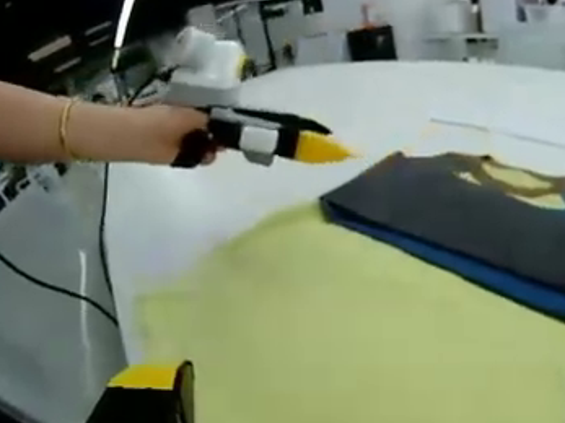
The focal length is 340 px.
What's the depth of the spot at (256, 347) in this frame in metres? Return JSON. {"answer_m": 0.25}
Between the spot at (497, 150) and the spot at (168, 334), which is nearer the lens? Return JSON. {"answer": "spot at (168, 334)"}
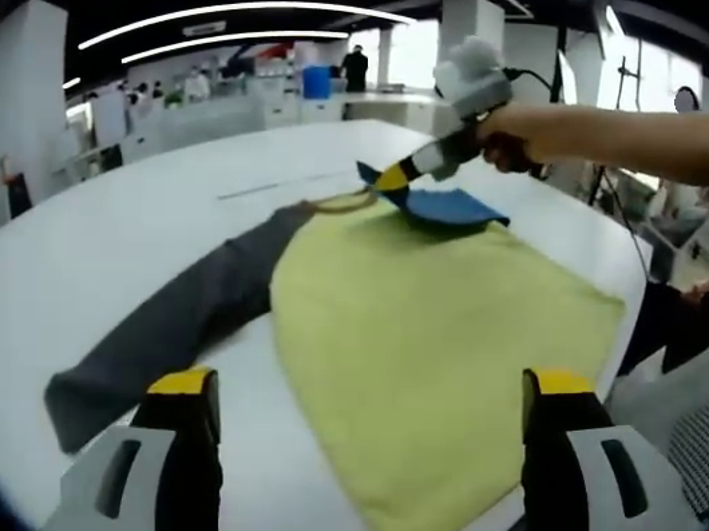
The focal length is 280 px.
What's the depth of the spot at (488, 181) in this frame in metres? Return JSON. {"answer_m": 0.57}
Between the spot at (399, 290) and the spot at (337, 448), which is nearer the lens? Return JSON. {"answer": "spot at (337, 448)"}
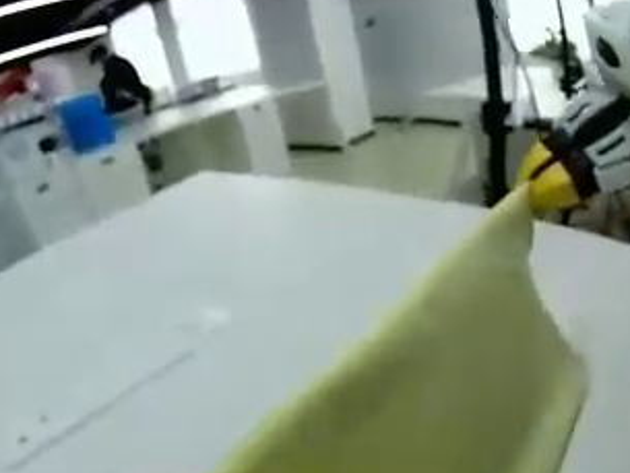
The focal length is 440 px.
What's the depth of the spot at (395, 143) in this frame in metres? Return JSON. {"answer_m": 4.12}
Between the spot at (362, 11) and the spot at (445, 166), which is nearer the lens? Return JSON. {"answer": "spot at (445, 166)"}
